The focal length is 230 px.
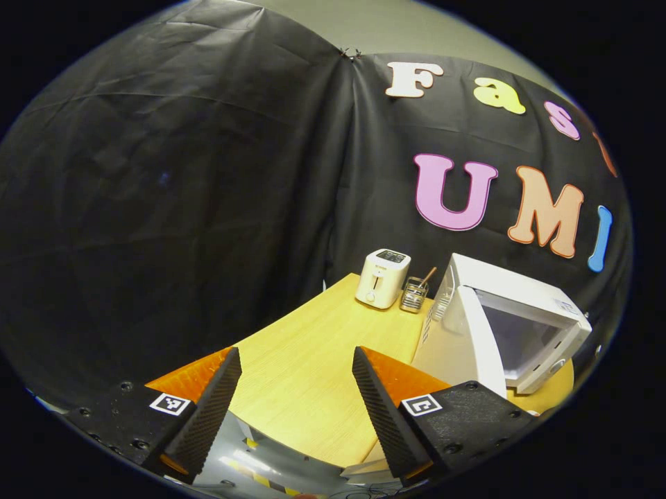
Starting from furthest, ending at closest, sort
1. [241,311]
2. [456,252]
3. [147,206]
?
1. [456,252]
2. [241,311]
3. [147,206]

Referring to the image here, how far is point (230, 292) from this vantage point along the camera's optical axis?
56.2 centimetres

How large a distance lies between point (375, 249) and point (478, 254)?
1.337 ft

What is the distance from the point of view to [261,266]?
0.63m

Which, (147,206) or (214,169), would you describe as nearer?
(147,206)

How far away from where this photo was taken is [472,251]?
674 mm

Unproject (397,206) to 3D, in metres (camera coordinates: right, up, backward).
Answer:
(0.251, 0.186, -0.807)

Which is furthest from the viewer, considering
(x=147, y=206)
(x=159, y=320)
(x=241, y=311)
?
(x=241, y=311)

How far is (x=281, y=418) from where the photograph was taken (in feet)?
0.74

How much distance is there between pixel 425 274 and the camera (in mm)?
786

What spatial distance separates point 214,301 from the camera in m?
0.52

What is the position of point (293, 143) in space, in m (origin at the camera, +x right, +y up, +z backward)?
(-0.112, 0.375, -0.608)

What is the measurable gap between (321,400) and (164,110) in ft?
2.33

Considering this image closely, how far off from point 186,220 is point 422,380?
51.7 centimetres

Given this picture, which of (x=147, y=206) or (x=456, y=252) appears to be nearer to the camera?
(x=147, y=206)

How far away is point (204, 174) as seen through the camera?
1.373ft

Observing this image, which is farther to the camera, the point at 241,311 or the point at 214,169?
the point at 241,311

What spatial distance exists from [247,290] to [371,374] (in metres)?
0.58

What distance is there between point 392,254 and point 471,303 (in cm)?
45.3

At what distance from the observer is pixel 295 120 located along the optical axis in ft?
1.93

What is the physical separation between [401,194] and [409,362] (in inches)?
25.50

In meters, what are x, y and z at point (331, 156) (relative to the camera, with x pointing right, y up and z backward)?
(0.007, 0.403, -0.777)

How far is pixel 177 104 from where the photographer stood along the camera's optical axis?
0.29 metres
